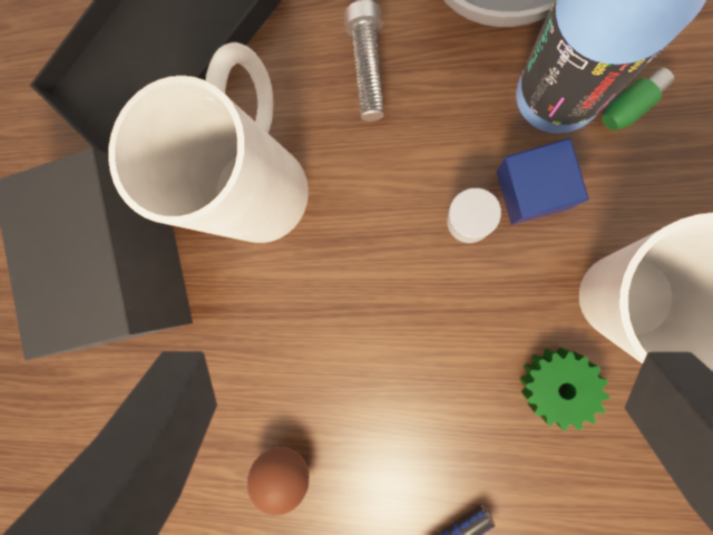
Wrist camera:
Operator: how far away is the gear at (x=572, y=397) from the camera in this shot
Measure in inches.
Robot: roughly 9.8 in
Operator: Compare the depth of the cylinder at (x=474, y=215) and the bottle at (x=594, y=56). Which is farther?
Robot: the cylinder
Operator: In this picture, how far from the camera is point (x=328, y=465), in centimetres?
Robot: roughly 29.0 cm
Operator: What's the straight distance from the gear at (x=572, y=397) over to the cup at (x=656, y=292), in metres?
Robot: roughly 0.082 m
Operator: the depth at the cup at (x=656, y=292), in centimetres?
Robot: roughly 25.4 cm
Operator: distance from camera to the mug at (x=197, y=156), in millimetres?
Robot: roughly 272 mm
